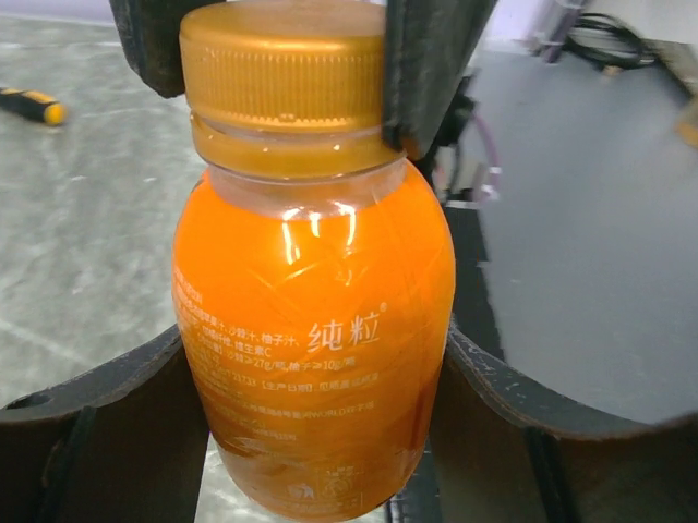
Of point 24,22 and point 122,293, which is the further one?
point 24,22

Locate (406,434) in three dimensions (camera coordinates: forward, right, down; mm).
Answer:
(108, 13, 40)

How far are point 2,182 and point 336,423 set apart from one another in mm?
492

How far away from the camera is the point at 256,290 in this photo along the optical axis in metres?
0.08

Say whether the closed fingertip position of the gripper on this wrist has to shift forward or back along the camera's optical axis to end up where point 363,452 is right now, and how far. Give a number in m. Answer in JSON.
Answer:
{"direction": "back", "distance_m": 0.046}

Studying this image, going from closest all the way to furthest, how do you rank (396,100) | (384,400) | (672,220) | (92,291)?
1. (396,100)
2. (384,400)
3. (92,291)
4. (672,220)

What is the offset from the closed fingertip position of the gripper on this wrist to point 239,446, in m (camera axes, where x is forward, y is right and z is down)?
(-0.044, -0.017, 0.023)

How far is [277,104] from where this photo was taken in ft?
0.22

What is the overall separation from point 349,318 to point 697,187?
68.0 centimetres

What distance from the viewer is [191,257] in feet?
0.28

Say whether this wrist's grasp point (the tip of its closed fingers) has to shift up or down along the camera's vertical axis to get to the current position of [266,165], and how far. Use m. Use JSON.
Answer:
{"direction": "up", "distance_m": 0.033}

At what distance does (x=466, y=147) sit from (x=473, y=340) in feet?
0.83

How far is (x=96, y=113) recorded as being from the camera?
50.9cm

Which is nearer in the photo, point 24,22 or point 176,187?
point 176,187

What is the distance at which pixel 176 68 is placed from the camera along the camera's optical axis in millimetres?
78

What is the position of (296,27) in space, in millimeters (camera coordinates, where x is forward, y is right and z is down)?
(67, -8, -34)

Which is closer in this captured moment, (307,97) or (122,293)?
(307,97)

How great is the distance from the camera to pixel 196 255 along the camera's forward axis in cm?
8.5

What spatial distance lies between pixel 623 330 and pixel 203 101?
487 mm

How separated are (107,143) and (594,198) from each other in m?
0.55

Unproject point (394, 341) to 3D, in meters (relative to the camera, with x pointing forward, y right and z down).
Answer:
(0.087, 0.008, 0.015)

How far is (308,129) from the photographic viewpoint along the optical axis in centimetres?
6.8

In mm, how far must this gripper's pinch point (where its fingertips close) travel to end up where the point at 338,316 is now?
69

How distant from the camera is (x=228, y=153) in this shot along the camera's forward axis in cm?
7.3

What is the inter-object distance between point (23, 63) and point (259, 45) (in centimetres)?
62.9

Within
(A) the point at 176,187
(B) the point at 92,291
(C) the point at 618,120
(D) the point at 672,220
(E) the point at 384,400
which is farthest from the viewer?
(C) the point at 618,120

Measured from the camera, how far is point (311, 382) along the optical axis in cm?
8.7
